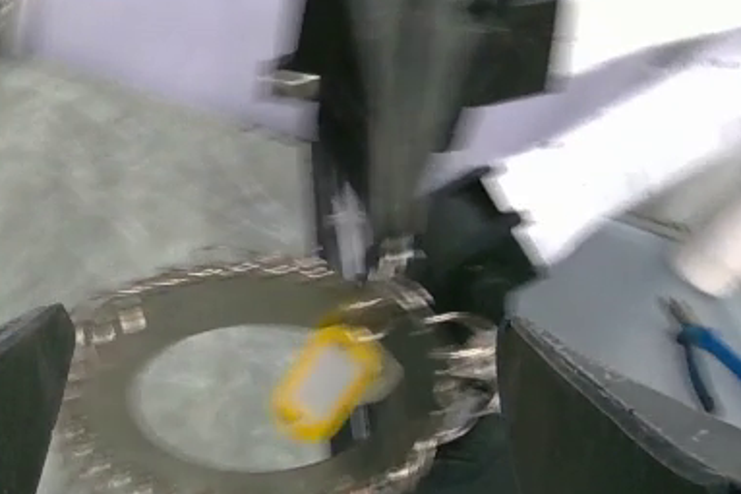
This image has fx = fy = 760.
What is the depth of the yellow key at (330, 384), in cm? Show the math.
Actual span ~ 2.6 cm
Endpoints: (292, 359), (360, 404)
Apparent span = sqrt((360 - 292)**2 + (404 - 359)**2) = 82 px
Depth = focal length * actual span / apparent span = 760 * 2.6 / 82 = 24.1 cm
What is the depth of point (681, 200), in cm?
90.9
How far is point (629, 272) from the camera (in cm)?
83.1
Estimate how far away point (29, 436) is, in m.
0.130
